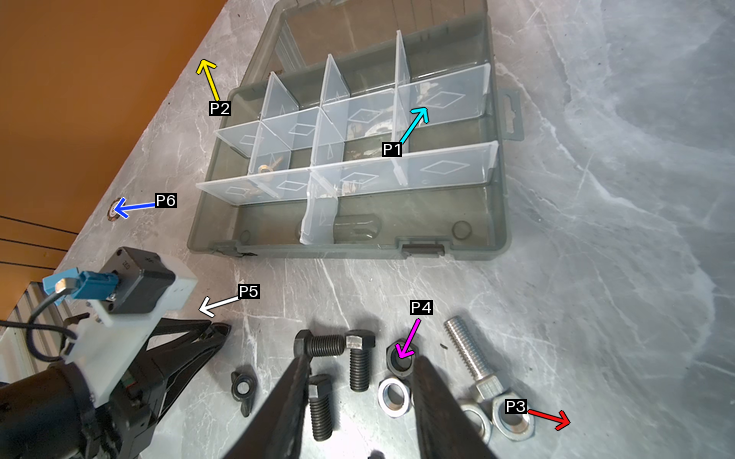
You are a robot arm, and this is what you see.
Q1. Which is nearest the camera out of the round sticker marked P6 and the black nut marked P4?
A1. The black nut

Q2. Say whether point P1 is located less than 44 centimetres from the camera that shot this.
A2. Yes

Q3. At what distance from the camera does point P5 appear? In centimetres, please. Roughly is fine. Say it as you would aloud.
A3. Thirty centimetres

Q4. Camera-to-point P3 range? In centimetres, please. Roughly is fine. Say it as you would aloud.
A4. Sixteen centimetres

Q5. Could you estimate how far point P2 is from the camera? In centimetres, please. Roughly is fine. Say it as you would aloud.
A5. Forty-eight centimetres

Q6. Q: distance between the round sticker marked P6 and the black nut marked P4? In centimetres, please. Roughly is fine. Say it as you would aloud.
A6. Fifty-two centimetres

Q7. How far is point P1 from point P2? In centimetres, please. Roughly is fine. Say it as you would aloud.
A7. Forty-seven centimetres

